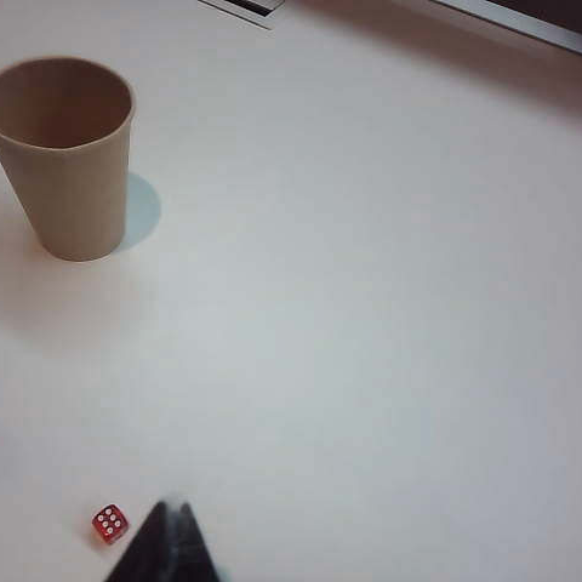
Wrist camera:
To aim directly at the red dice, the end effector must shift, in its own camera frame, down.
Projected onto the approach axis, the distance from the fingertips to the paper cup comes to 18.5 centimeters.
To line up with the paper cup, the gripper must shift left.
The red dice is positioned to the gripper's left.
The estimated depth of the red dice from the camera is 23.6 centimeters.
